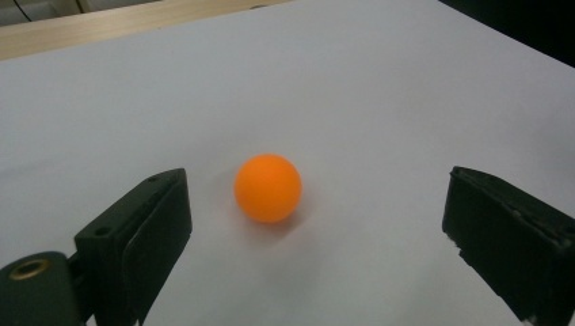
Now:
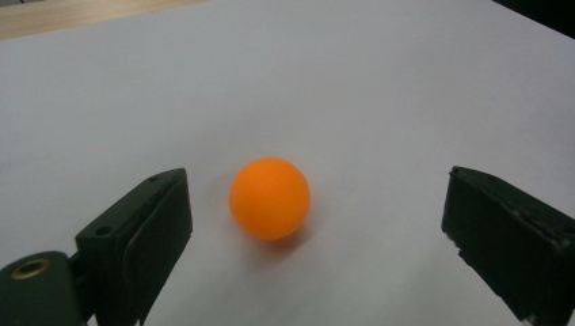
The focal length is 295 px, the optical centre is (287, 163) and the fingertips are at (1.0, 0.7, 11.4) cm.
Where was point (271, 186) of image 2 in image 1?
[269, 178]
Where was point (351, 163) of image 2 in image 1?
[343, 161]
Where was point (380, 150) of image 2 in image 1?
[371, 150]
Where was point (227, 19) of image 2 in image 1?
[228, 32]
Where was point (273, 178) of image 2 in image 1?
[271, 171]
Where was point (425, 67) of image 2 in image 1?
[415, 76]
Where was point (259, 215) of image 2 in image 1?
[259, 202]
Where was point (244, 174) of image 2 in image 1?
[246, 169]
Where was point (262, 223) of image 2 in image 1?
[262, 209]
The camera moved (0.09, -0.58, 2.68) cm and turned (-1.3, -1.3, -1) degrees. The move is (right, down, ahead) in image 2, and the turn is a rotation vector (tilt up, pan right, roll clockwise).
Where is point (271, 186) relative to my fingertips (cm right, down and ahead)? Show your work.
In image 1: (269, 178)
Lens distortion: small
Corrected for the turn = (269, 178) rotated by (1.3, 1.3, 1) degrees = (276, 171)
Shift in y = 171 - 186 = -15 px
Pixels from centre = 171 - 163 = 8 px
Depth = (focal length × move down - pixels from centre × move ahead) / shift = (295 × (-0.58) - 8 × 2.68) / (-15) = (-171.1 - 21.44) / (-15) = -192.54 / (-15) = 12.8 cm
Right of the camera = (x - centre x) × depth / focal length = (271 - 287) × 12.8 / 295 = -0.7 cm
Down from the camera = (y - centre y) × depth / focal length = (186 - 163) × 12.8 / 295 = 1.0 cm
From the fingertips = (right, down, depth) - fingertips = (-0.7, 1.0, 12.8) - (1.0, 0.7, 11.4) = (-1.7, 0.3, 1.4) cm
Would closing now pinch that exact spot? maybe
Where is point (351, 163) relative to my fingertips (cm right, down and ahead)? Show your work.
In image 1: (343, 161)
Lens distortion: small
Corrected for the turn = (343, 161) rotated by (1.3, 1.3, 1) degrees = (350, 155)
Shift in y = 155 - 163 = -8 px, too small to triangulate
Depth ≈ 19.3 cm
Right of the camera = (x - centre x) × depth / focal length = (351 - 287) × 19.3 / 295 = 4.2 cm
Down from the camera = (y - centre y) × depth / focal length = (163 - 163) × 19.3 / 295 = 0.0 cm
From the fingertips = (right, down, depth) - fingertips = (4.2, 0.0, 19.3) - (1.0, 0.7, 11.4) = (3.2, -0.7, 7.9) cm
Would closing now pinch that exact spot? no
